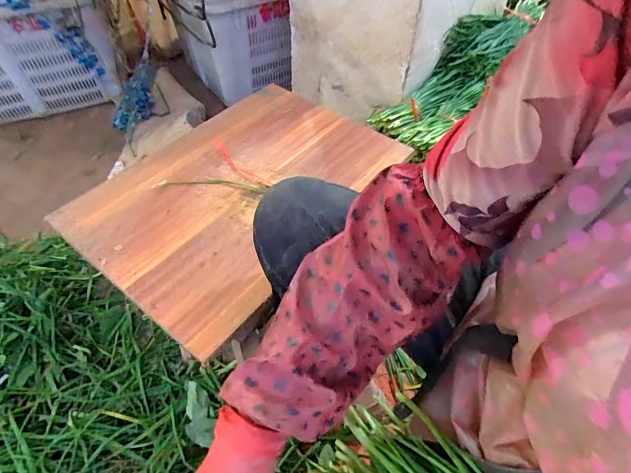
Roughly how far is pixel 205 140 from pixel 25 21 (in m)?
0.80

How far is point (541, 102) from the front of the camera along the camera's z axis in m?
0.21

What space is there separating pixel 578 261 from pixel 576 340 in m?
0.04

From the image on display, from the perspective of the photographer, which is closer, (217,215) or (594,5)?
(594,5)

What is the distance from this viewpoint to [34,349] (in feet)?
2.28

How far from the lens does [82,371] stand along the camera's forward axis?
71.4 centimetres

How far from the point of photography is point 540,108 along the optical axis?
0.21 meters

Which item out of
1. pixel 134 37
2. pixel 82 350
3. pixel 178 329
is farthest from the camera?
pixel 134 37

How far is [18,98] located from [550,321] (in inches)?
62.48

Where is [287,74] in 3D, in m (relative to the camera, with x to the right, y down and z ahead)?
(-0.096, -0.558, 1.301)

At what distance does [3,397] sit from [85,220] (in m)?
0.33

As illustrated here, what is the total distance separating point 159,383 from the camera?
2.317ft

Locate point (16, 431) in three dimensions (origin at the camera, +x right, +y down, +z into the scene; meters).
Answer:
(-0.461, 0.301, 0.586)

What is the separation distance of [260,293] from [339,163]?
0.993 feet

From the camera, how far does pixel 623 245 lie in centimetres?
18.6

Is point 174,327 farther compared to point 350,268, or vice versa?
point 174,327

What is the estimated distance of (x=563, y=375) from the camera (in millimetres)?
219

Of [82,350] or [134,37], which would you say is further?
[134,37]

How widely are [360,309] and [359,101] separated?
85.0cm

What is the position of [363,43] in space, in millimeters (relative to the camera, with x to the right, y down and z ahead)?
(116, -468, 918)

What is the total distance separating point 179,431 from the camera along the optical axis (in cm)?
62.5

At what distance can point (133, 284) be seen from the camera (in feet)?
1.79

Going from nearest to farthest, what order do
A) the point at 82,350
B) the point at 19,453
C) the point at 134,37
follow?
the point at 19,453
the point at 82,350
the point at 134,37
